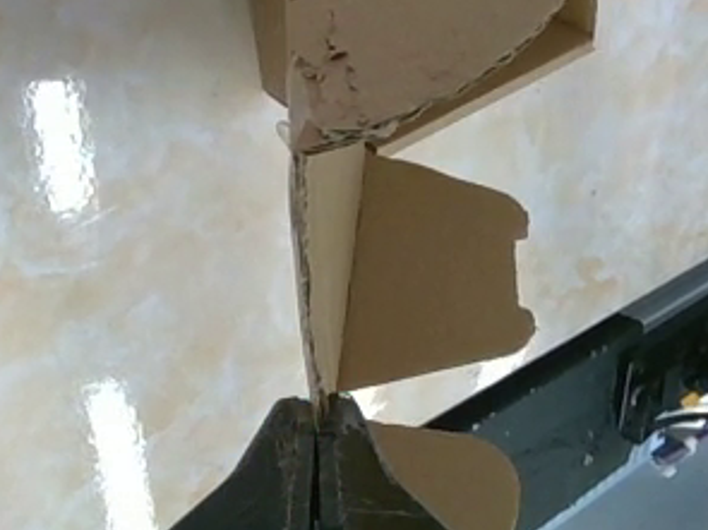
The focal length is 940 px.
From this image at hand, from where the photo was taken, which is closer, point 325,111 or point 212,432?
point 325,111

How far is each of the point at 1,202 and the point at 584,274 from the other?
339mm

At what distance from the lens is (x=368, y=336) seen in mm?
181

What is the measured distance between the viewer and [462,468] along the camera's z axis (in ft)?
0.600

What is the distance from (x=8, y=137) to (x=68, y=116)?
0.78 inches

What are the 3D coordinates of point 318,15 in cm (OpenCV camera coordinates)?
(-0.5, -3.3, 12.4)

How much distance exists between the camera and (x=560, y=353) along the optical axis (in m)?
0.543

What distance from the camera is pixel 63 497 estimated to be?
1.096 feet

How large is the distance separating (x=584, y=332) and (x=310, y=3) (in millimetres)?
458

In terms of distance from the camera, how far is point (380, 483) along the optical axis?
10.5cm

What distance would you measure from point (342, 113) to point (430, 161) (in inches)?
11.44

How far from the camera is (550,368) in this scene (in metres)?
0.536

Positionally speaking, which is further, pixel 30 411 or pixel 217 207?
pixel 217 207

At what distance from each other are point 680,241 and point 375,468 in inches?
20.32

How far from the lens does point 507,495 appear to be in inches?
7.28

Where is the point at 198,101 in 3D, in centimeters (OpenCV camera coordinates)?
(-5.2, -5.4, 31.0)

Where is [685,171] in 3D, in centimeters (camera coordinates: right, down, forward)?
(19.1, -5.4, 55.3)

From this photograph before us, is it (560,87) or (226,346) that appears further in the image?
(560,87)

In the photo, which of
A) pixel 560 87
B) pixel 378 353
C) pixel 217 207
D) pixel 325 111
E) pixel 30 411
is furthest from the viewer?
pixel 560 87

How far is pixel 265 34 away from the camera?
12.21 inches

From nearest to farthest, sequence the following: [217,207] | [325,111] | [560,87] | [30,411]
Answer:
[325,111]
[30,411]
[217,207]
[560,87]

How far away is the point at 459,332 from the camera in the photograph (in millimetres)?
180

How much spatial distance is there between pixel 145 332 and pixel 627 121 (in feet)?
0.936
